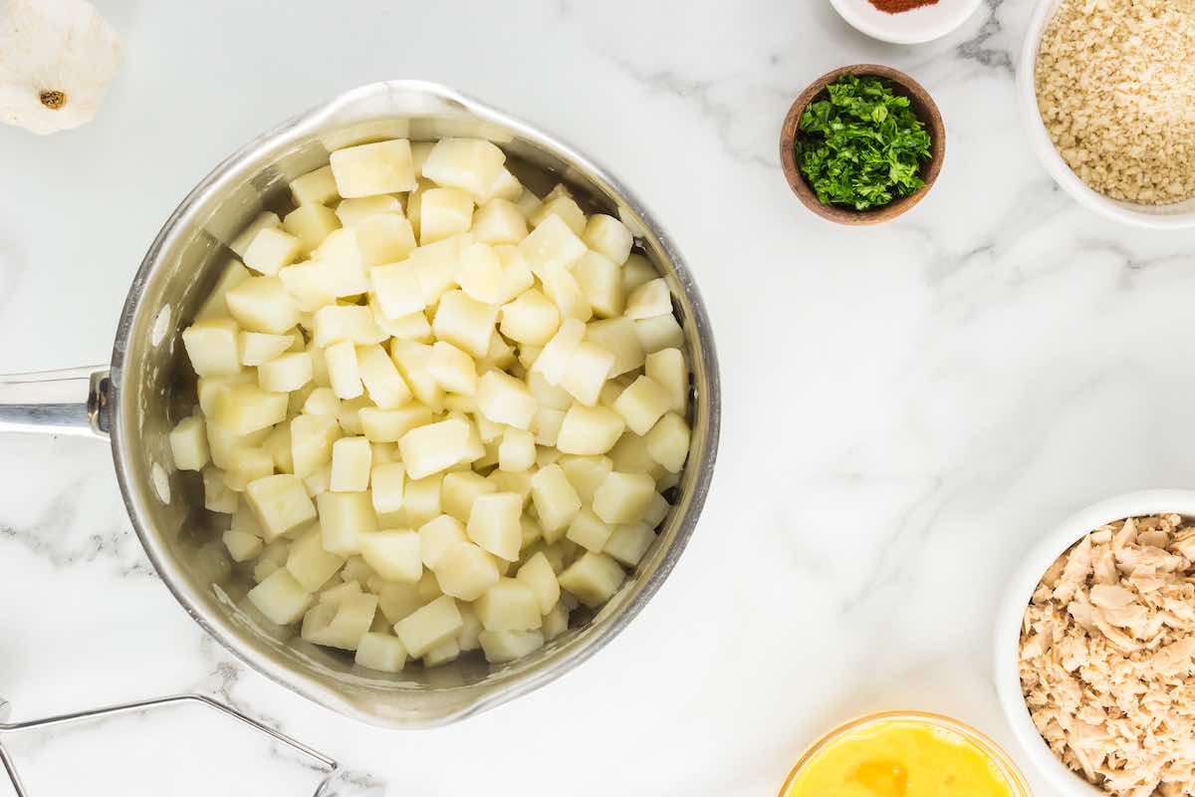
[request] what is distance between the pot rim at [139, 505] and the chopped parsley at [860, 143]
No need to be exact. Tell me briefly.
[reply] Around 277 millimeters.
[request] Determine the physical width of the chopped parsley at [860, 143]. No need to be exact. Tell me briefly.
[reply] 47 millimeters, roughly.
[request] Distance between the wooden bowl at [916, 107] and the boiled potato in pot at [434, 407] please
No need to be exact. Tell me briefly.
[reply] Roughly 206 millimeters in a straight line.
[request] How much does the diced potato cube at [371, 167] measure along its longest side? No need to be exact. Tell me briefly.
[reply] 27 millimeters or so.
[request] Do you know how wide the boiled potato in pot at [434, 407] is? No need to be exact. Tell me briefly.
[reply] 176 millimeters wide.
